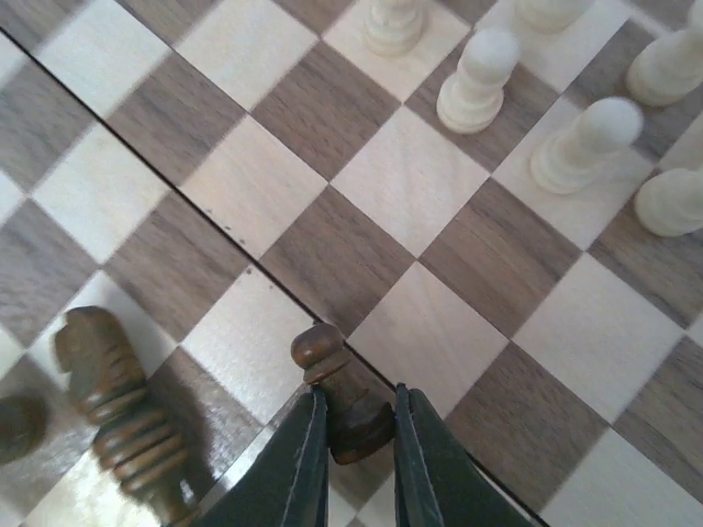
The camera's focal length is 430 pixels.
**Question:** depth from camera for the fallen dark knight @ 111,384
Tell me briefly.
**Answer:** From the viewpoint of this photo, the fallen dark knight @ 111,384 is 9.6 centimetres away.

**Question:** Where in the image can you see a dark pawn?
**Answer:** 338,399

**Question:** Point to any pale chessmen, then give the depth in centimeters.
**Answer:** 478,82, 9.5 centimetres

